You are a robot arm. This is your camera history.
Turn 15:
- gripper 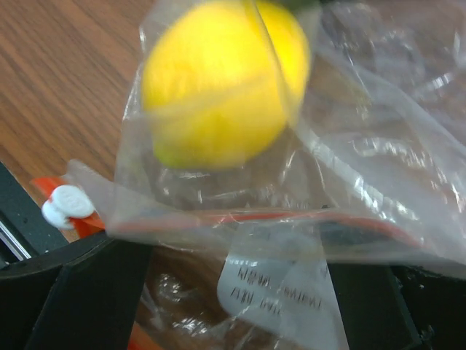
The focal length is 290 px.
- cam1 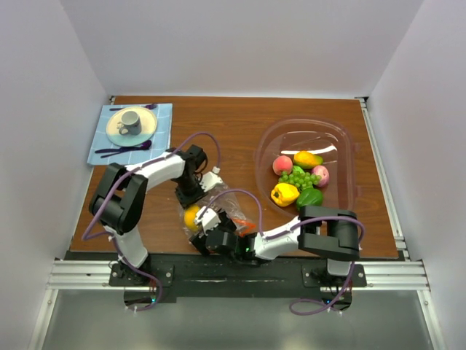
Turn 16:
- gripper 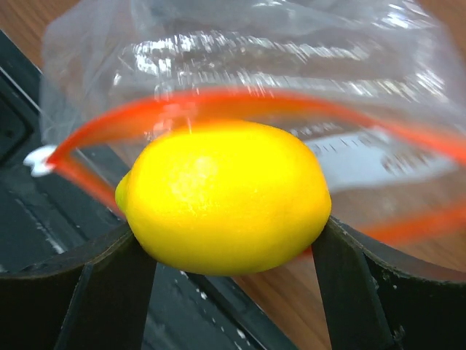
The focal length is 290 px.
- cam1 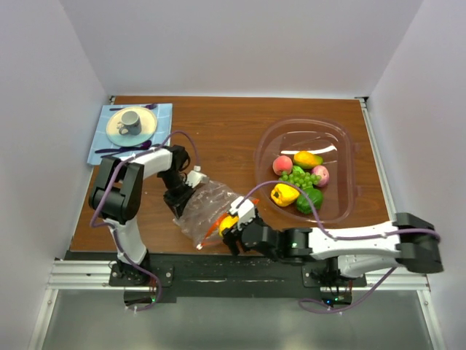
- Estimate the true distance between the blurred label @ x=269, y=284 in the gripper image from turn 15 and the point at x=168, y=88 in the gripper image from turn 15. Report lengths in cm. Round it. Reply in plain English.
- 11 centimetres or so.
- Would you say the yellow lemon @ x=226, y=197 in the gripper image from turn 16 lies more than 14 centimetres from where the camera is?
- no
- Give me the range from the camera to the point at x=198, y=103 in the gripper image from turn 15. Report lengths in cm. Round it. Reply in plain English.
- Roughly 12 centimetres from the viewpoint.
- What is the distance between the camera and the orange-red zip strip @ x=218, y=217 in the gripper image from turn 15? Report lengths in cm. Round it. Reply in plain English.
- I'd say 15 centimetres.
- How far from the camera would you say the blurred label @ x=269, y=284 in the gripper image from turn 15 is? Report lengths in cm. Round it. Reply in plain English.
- The blurred label @ x=269, y=284 in the gripper image from turn 15 sits about 15 centimetres away.
